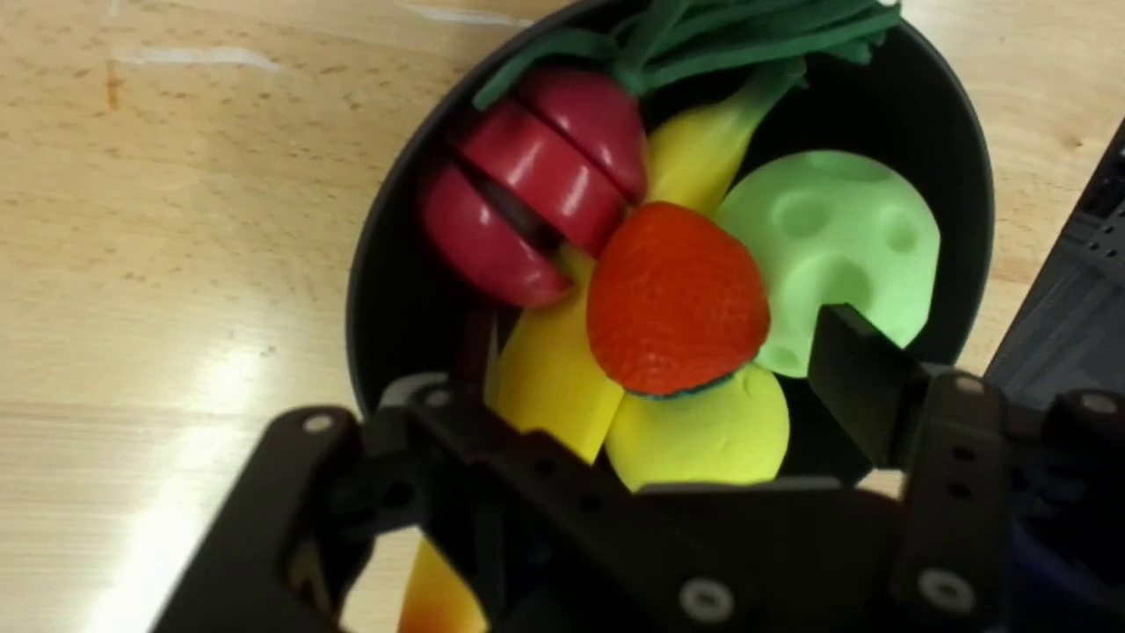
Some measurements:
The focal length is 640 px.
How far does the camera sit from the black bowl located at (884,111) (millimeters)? approx. 172 mm
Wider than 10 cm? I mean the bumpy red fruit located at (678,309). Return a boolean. false
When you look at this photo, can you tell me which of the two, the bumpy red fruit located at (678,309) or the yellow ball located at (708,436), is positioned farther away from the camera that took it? the yellow ball
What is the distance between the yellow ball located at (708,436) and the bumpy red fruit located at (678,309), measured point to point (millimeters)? approx. 45 mm
